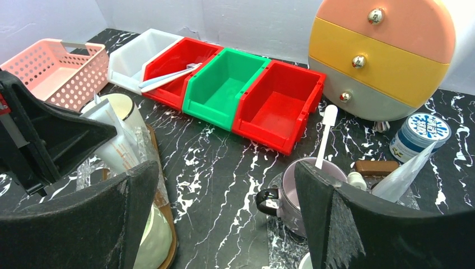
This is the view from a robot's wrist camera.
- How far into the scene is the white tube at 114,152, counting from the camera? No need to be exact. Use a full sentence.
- The white tube at 114,152 is at a depth of 29 cm.
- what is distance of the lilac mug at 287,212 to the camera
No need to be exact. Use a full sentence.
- The camera sees the lilac mug at 287,212 at a depth of 32 cm.
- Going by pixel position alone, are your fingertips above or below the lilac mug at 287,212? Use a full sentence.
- The fingertips appear above the lilac mug at 287,212 in the image.
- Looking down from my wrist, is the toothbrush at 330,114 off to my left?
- no
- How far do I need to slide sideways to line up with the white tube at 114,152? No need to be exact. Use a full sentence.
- The arm's lateral step to align the jaws with the white tube at 114,152 is 14 cm to the left.
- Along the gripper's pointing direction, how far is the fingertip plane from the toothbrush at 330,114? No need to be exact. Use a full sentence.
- The fingertips would draw even with the toothbrush at 330,114 after a forward move of 15 cm.
